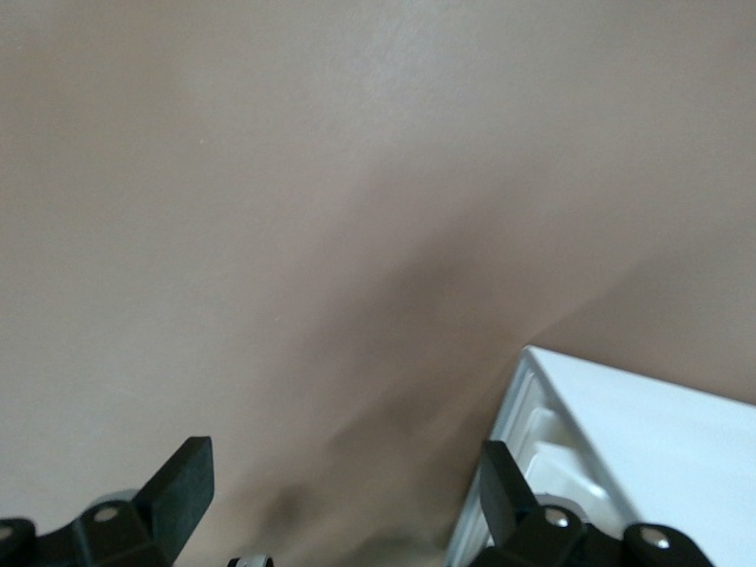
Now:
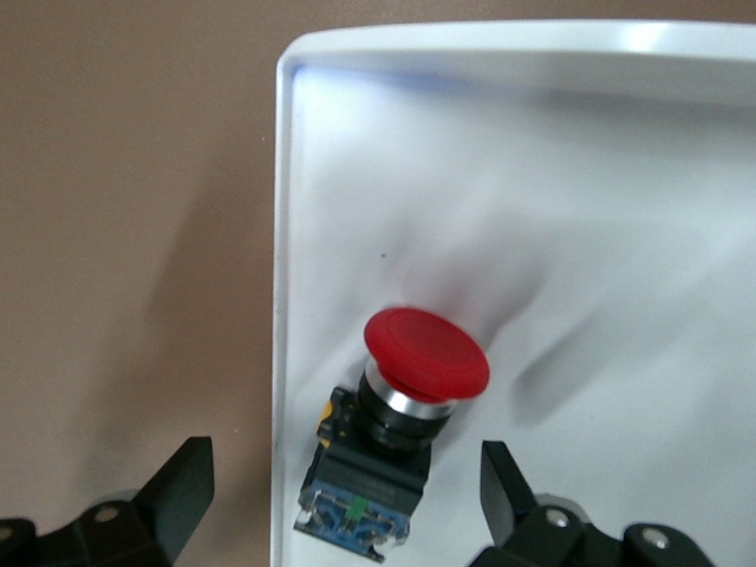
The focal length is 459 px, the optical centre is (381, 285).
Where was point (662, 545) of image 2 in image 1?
on the gripper
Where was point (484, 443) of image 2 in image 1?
on the gripper
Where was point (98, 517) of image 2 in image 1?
on the gripper
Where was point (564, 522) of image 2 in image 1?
on the gripper
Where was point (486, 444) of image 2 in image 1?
on the gripper
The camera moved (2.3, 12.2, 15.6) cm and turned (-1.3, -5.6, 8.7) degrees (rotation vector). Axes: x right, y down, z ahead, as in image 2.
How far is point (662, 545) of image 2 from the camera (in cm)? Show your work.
In image 1: it moves with the camera, so can't triangulate
Depth ≈ 9.3 cm
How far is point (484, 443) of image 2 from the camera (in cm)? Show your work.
In image 1: it moves with the camera, so can't triangulate
Depth ≈ 14.1 cm
